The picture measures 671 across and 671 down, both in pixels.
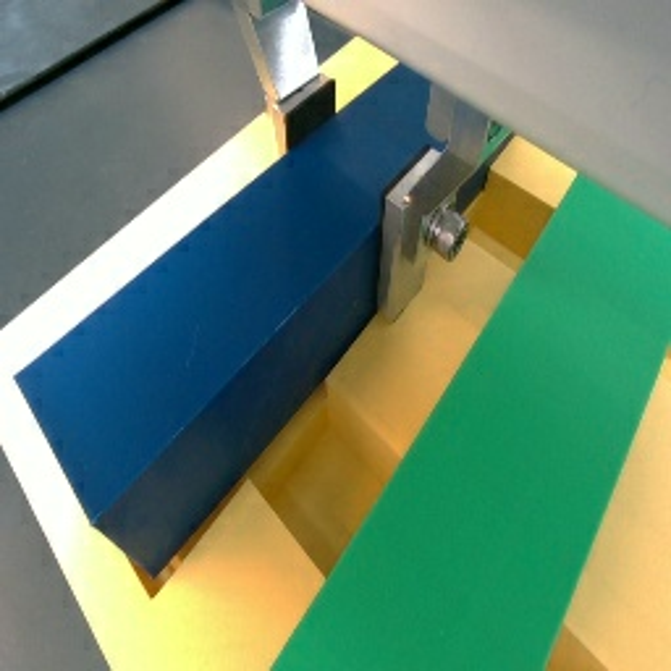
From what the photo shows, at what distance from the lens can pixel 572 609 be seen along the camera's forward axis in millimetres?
100

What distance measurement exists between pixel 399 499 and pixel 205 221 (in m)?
0.09

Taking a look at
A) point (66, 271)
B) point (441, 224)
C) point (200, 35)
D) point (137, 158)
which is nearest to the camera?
point (441, 224)

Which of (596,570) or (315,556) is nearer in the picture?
(596,570)

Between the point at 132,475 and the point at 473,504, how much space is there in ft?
0.24

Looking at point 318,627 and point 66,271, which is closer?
point 318,627

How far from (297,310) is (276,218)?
0.091ft

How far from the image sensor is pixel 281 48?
0.13m

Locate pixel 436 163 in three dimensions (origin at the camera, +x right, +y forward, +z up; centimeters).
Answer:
(3.2, 12.2, 3.8)

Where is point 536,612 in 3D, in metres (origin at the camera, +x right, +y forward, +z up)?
(0.038, 0.075, -0.038)

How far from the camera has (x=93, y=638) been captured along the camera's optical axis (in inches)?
5.85

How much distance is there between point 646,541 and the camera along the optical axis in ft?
0.34

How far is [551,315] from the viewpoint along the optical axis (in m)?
0.10

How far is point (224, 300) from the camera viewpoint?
0.371 ft

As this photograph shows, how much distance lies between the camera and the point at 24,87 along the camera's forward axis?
313 mm

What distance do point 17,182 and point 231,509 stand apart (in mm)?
259

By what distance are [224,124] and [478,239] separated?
18.5 centimetres

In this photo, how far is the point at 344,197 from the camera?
131mm

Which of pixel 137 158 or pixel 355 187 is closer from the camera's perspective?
pixel 355 187

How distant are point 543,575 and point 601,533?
4.3 centimetres

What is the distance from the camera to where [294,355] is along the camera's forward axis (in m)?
0.12

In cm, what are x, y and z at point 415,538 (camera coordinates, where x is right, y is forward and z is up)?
(1.8, 8.2, -3.1)

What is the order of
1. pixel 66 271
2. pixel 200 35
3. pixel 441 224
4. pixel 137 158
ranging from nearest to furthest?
pixel 441 224
pixel 66 271
pixel 137 158
pixel 200 35
